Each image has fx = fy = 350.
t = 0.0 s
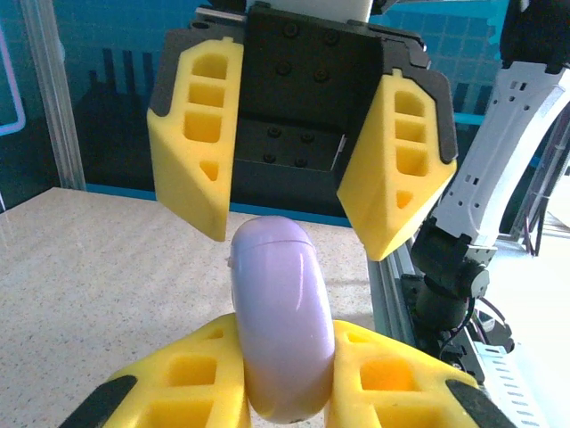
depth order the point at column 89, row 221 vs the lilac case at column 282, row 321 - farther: The point at column 89, row 221.
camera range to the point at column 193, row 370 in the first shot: 6.9 cm.
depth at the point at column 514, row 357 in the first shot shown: 44.4 cm.
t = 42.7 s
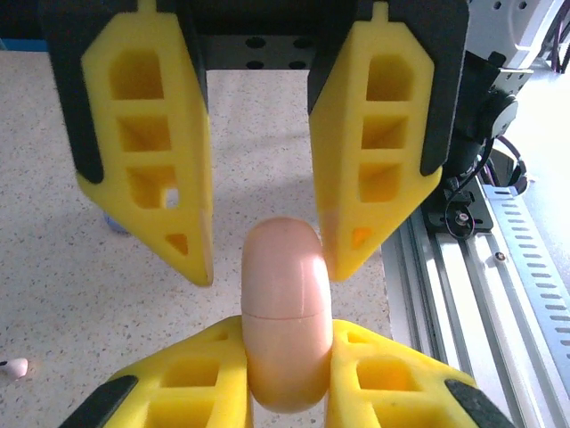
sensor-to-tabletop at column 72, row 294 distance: 32.2 cm.
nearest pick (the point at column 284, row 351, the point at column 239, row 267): The point at column 284, row 351.
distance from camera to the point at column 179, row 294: 32.2 cm.
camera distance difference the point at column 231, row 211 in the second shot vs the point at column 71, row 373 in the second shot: 10.5 cm.
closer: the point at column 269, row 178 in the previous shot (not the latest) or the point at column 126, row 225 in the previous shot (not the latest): The point at column 126, row 225 in the previous shot (not the latest).
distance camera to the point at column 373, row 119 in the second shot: 7.9 cm.
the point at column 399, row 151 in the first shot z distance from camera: 11.0 cm.
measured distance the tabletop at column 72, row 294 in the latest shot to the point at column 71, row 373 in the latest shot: 7.3 cm.
